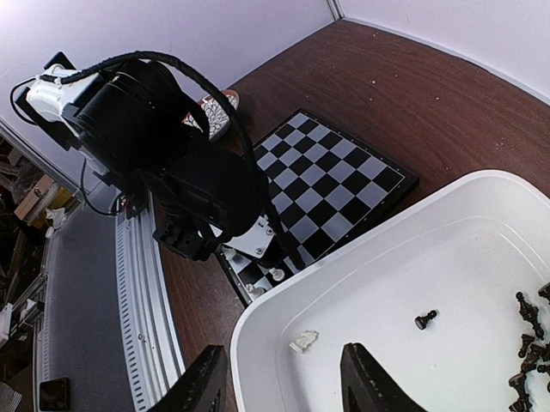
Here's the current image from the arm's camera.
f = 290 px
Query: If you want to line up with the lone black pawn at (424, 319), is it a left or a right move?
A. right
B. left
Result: A
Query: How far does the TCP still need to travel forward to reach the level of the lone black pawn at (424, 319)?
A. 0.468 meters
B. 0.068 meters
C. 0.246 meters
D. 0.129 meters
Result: D
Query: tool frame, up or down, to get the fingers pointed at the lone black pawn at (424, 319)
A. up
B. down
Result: B
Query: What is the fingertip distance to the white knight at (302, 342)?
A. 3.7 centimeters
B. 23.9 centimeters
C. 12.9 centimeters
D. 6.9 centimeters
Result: B
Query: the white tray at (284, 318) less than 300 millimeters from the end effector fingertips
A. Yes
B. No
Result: A
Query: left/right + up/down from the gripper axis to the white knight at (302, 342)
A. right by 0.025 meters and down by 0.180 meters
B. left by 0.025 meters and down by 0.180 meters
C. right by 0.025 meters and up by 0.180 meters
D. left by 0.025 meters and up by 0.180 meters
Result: A
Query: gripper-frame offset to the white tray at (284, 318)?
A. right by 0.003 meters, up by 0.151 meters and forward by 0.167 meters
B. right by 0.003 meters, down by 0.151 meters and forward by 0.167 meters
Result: B
